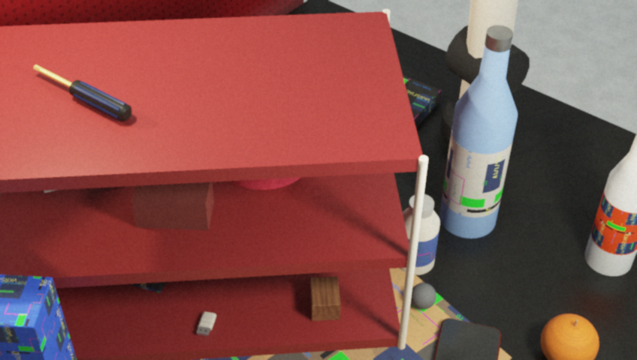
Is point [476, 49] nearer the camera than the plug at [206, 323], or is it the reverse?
the plug at [206, 323]

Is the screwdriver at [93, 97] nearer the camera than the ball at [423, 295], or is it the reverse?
the screwdriver

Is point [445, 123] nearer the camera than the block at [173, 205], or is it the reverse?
the block at [173, 205]

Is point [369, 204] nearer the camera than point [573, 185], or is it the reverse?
point [369, 204]

